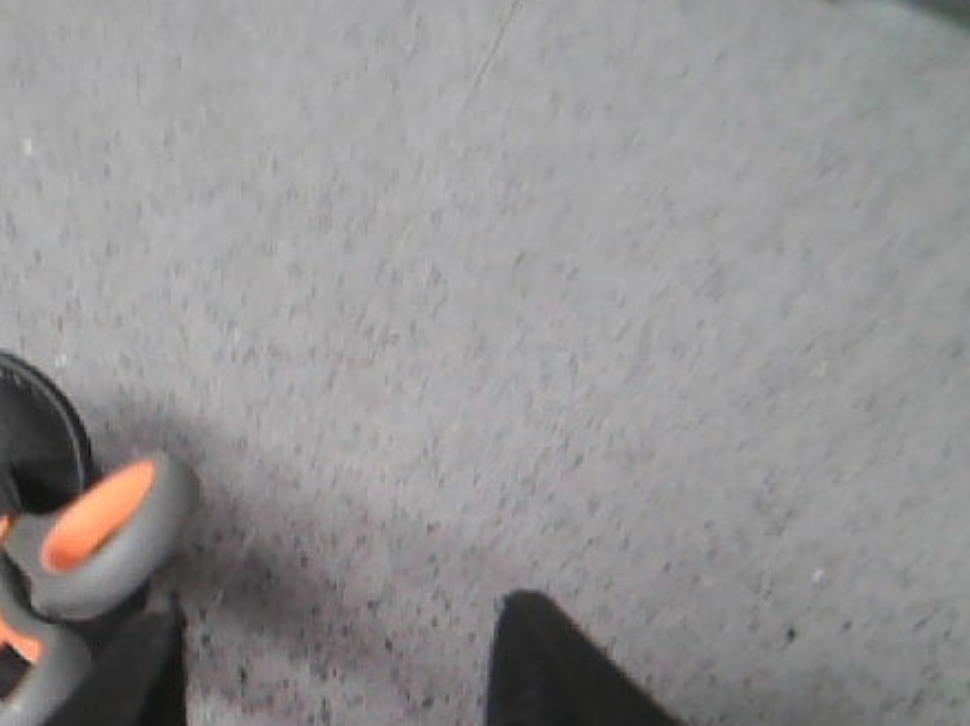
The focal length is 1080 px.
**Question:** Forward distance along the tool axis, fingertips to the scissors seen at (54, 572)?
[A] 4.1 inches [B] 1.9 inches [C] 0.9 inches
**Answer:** A

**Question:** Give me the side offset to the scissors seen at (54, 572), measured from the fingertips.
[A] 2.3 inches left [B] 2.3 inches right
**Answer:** A

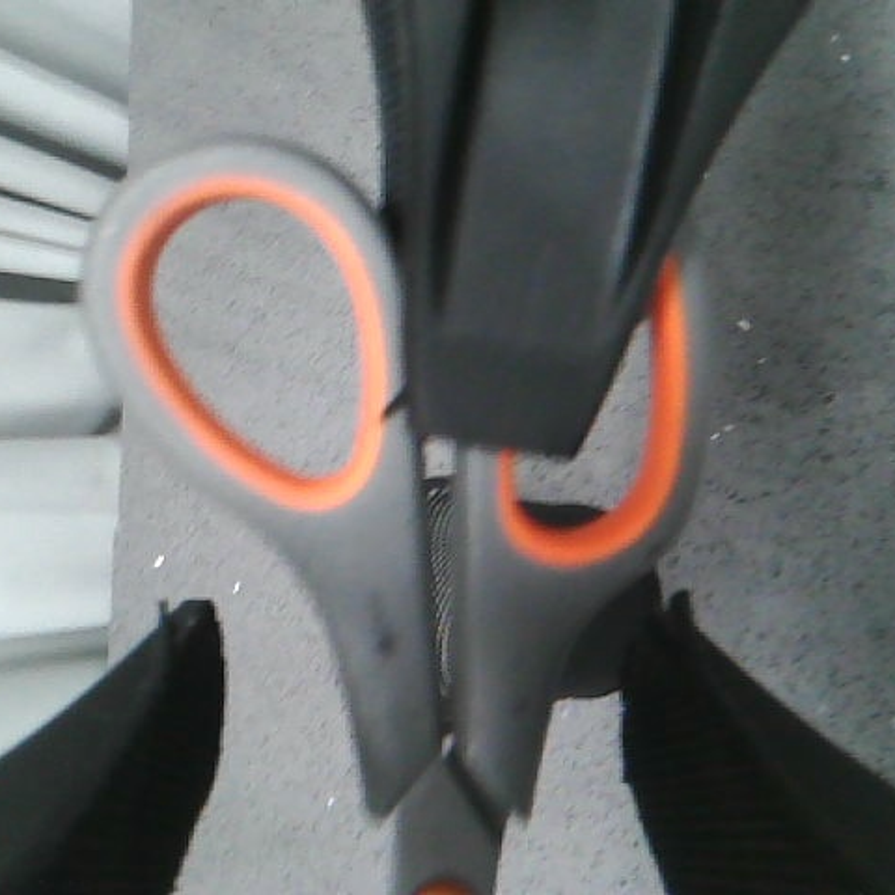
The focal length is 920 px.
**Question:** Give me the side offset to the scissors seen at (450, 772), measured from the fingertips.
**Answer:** 0.1 inches right.

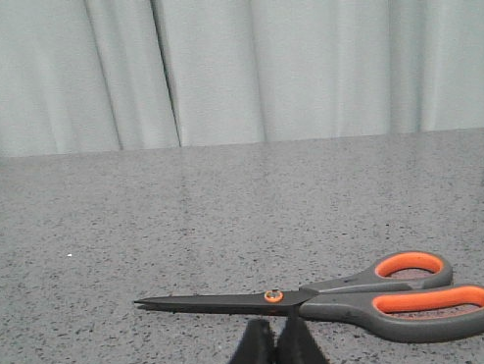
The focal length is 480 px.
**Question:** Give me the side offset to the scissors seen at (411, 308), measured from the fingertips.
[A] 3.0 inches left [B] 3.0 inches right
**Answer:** B

